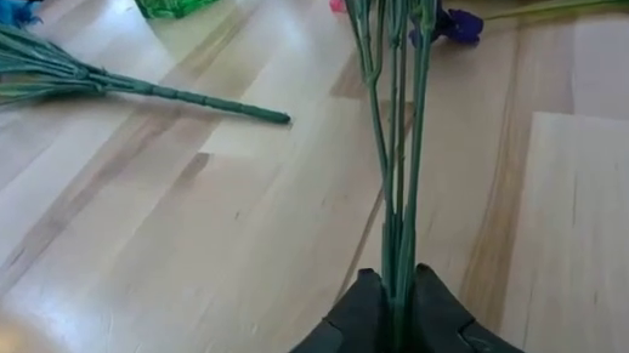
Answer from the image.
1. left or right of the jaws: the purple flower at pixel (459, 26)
right
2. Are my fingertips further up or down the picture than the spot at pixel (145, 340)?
up
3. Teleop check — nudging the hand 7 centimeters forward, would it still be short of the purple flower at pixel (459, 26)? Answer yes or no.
yes
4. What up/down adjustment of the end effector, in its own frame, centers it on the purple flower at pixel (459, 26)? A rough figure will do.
8 centimeters up
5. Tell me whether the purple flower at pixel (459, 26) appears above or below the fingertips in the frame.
above
